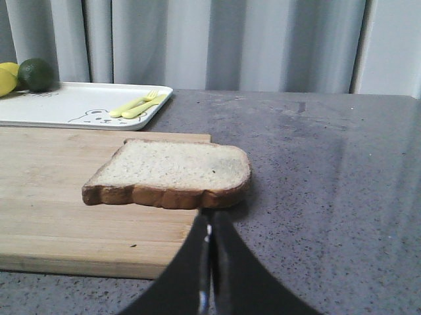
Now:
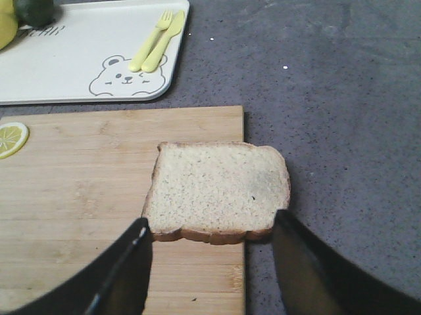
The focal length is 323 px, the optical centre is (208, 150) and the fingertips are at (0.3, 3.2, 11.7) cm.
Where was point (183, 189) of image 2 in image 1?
[142, 164]
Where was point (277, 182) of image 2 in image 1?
[239, 165]
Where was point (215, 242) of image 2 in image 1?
[168, 204]
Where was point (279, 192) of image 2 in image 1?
[239, 170]
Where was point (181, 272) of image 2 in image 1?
[124, 226]
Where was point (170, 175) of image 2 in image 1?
[131, 155]
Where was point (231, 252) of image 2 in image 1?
[185, 215]
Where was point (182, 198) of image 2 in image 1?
[140, 168]
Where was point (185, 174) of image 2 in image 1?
[147, 156]
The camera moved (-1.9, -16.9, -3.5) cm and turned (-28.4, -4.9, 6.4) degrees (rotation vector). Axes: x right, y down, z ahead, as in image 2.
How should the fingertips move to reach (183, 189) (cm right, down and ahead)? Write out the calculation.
Match in image 1: (142, 164)
Lens distortion: small
Corrected for the turn = (142, 164) rotated by (28.4, 4.9, -6.4) degrees = (158, 1)
Disparity in y = 1 - 189 = -188 px
Pixels from centre = 1 - 150 = -149 px
Depth = (focal length * move down - pixels from centre * move ahead) / disparity = (323 * (-16.9) - (-149) * (-3.5)) / (-188) = (-5458.7 - 521.5) / (-188) = -5980.2 / (-188) = 31.8 cm
Right of the camera = (x - centre x) * depth / focal length = (183 - 208) * 31.8 / 323 = -2.5 cm
Down from the camera = (y - centre y) * depth / focal length = (189 - 150) * 31.8 / 323 = 3.8 cm
From the fingertips = (right, down, depth) - fingertips = (-2.5, 3.8, 31.8) - (0.3, 3.2, 11.7) = (-2.8, 0.6, 20.1) cm
Between the fingers? no
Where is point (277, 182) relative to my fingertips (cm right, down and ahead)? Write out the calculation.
Match in image 1: (239, 165)
Lens distortion: small
Corrected for the turn = (239, 165) rotated by (28.4, 4.9, -6.4) degrees = (265, -12)
Disparity in y = -12 - 182 = -194 px
Pixels from centre = -12 - 150 = -162 px
Depth = (focal length * move down - pixels from centre * move ahead) / disparity = (323 * (-16.9) - (-162) * (-3.5)) / (-194) = (-5458.7 - 567) / (-194) = -6025.7 / (-194) = 31.1 cm
Right of the camera = (x - centre x) * depth / focal length = (277 - 208) * 31.1 / 323 = 6.6 cm
Down from the camera = (y - centre y) * depth / focal length = (182 - 150) * 31.1 / 323 = 3.1 cm
From the fingertips = (right, down, depth) - fingertips = (6.6, 3.1, 31.1) - (0.3, 3.2, 11.7) = (6.3, -0.1, 19.4) cm
Between the fingers? no
